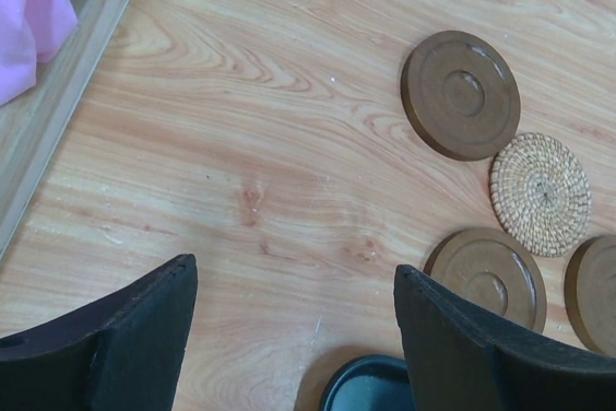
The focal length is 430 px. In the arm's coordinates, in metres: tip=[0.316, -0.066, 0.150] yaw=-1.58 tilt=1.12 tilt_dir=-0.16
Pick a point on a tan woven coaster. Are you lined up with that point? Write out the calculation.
Tan woven coaster: at (541, 191)
Going straight down, the gripper lands at: (234, 291)
Error right in the picture ≈ 0.255 m
Error up in the picture ≈ 0.091 m
Picture right, in the arm's axes = (cos(yaw), sin(yaw)) = (cos(-1.58), sin(-1.58)) = (-0.009, -1.000)
Picture up, in the arm's axes = (-sin(yaw), cos(yaw)) = (1.000, -0.009)
Move = error right * picture right + error up * picture up = 0.255 * (-0.009, -1.000) + 0.091 * (1.000, -0.009) = (0.089, -0.256) m
Target = tip + move = (0.316, -0.066) + (0.089, -0.256) = (0.405, -0.322) m
Distance to move = sqrt(0.089^2 + (-0.256)^2) = 0.271 m
Lined up (within 0.02 m)? 0.271 >= 0.02, so no
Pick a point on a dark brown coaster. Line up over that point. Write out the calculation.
Dark brown coaster: at (460, 96)
Going straight down, the gripper lands at: (234, 291)
Error right in the picture ≈ 0.175 m
Error up in the picture ≈ 0.163 m
Picture right, in the arm's axes = (cos(yaw), sin(yaw)) = (cos(-1.58), sin(-1.58)) = (-0.009, -1.000)
Picture up, in the arm's axes = (-sin(yaw), cos(yaw)) = (1.000, -0.009)
Move = error right * picture right + error up * picture up = 0.175 * (-0.009, -1.000) + 0.163 * (1.000, -0.009) = (0.161, -0.176) m
Target = tip + move = (0.316, -0.066) + (0.161, -0.176) = (0.477, -0.242) m
Distance to move = sqrt(0.161^2 + (-0.176)^2) = 0.239 m
Already lined up (within 0.02 m)? 0.239 >= 0.02, so no
